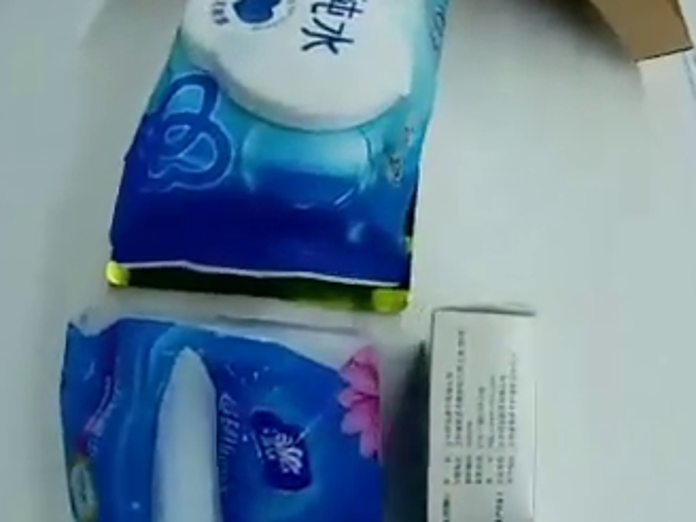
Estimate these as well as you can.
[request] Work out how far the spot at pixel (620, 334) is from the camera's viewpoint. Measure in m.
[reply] about 0.175 m
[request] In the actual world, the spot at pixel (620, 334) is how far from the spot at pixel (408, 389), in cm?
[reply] about 10.4 cm
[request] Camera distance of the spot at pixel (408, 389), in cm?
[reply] about 16.0 cm
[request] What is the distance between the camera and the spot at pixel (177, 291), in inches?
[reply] about 6.3 in
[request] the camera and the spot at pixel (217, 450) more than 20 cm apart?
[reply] no
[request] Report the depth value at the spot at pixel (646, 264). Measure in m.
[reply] about 0.187 m
